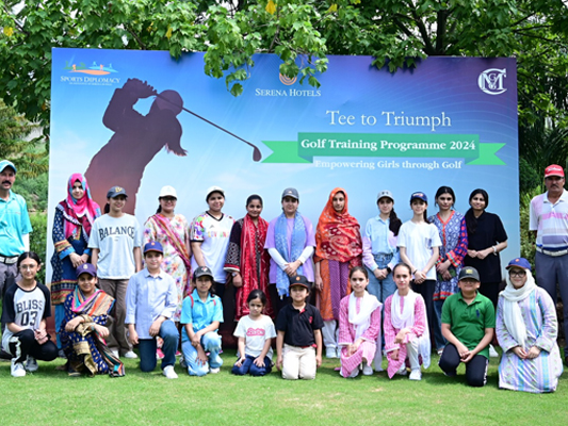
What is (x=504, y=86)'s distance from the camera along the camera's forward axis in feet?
24.3

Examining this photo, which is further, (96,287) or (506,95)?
(506,95)

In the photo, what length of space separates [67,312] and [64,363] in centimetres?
62

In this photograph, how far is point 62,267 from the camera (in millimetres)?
6190

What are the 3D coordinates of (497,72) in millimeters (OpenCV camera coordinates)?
(2326, -1529, 7400)

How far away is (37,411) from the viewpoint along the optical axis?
4217 millimetres

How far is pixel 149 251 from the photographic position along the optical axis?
18.8 feet

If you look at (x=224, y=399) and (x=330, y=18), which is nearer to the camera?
(x=224, y=399)

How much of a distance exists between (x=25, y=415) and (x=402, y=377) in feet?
9.55

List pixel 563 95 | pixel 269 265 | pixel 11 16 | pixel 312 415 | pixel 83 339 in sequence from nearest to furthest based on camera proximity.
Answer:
pixel 312 415 < pixel 83 339 < pixel 269 265 < pixel 11 16 < pixel 563 95

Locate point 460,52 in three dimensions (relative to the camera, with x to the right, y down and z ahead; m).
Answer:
(2.30, -2.08, 8.79)

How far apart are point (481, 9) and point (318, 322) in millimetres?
3955

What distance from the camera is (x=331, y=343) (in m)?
6.52

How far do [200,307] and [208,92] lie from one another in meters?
2.53

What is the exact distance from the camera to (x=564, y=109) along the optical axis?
9778 mm

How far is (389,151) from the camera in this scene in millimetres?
7248

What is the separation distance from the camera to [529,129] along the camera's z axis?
9.76 m

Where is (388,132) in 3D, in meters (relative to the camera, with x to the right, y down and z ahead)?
(1.12, -0.86, 7.28)

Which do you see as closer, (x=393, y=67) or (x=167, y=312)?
(x=167, y=312)

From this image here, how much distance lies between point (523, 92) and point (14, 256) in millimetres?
7228

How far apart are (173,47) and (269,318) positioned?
3.12 metres

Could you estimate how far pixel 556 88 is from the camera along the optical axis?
983 cm

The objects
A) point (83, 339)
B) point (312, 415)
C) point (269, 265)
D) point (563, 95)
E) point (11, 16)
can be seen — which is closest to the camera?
point (312, 415)
